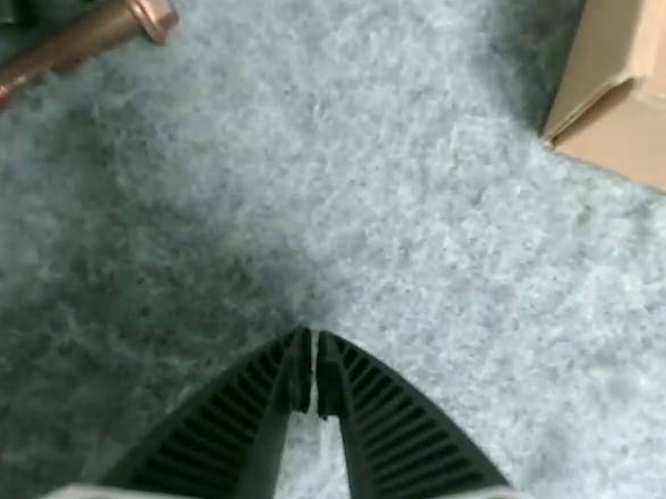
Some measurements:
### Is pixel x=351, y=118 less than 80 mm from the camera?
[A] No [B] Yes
A

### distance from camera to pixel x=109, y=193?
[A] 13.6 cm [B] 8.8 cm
A

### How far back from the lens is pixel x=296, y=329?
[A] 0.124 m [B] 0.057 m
A

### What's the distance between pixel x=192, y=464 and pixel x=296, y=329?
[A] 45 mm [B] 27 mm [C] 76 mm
A

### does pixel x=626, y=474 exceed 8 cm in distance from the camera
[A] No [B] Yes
B

